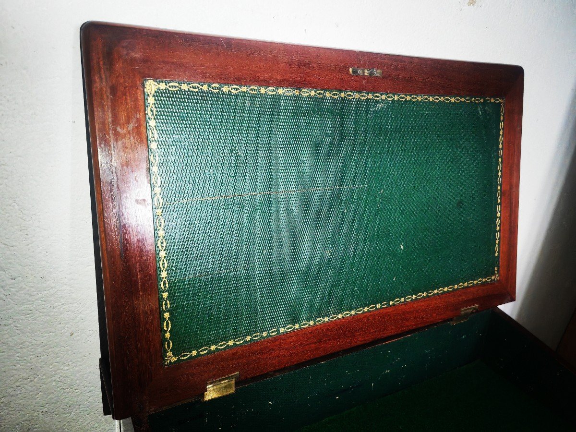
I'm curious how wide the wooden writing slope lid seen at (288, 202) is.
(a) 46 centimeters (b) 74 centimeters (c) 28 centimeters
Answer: (a)
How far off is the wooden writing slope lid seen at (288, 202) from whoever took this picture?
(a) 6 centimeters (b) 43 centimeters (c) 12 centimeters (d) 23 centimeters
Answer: (b)
